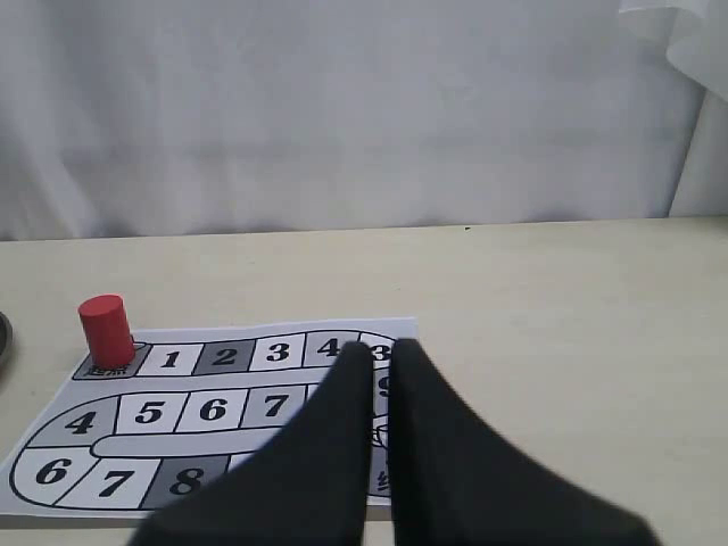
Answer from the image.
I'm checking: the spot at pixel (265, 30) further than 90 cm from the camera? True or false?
false

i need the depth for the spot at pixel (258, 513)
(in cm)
approximately 5.6 cm

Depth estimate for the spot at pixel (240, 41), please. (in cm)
approximately 62.0 cm

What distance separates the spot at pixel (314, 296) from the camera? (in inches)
approximately 22.9 in

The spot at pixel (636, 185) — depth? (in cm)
approximately 71.1 cm

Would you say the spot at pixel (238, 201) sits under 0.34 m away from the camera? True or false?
false

